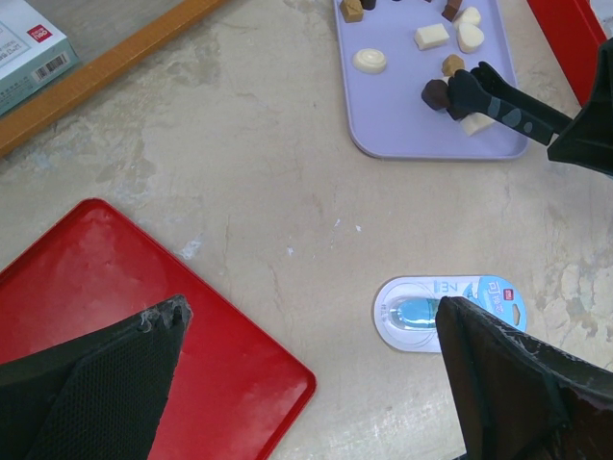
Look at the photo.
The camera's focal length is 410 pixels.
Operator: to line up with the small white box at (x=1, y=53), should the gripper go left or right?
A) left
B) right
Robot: A) left
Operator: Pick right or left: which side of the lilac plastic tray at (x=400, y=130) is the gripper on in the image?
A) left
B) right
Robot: A) left
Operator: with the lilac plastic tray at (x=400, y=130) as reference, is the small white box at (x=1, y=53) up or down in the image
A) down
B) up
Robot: B) up
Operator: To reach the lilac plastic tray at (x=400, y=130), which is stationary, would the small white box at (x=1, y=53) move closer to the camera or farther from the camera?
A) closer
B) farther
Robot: B) farther
